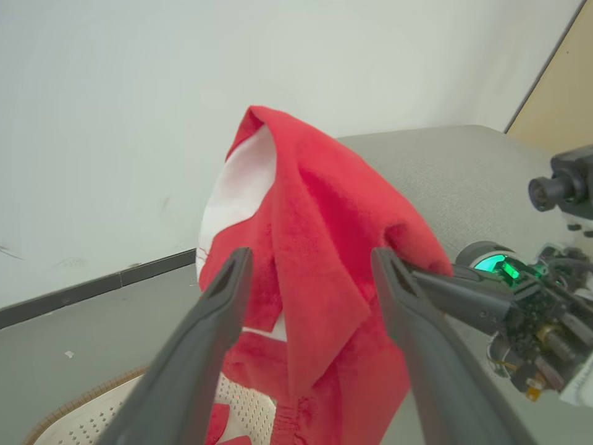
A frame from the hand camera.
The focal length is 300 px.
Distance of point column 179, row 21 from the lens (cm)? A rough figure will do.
About 43 centimeters from the camera.
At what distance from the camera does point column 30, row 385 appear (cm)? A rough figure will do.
Somewhere near 50 centimeters.
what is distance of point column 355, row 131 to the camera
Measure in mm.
838 millimeters from the camera.
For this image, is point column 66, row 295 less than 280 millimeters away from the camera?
no
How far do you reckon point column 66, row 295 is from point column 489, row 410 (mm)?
Estimated: 744 millimeters.
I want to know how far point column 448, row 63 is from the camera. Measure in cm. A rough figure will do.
It's 89 centimeters away.
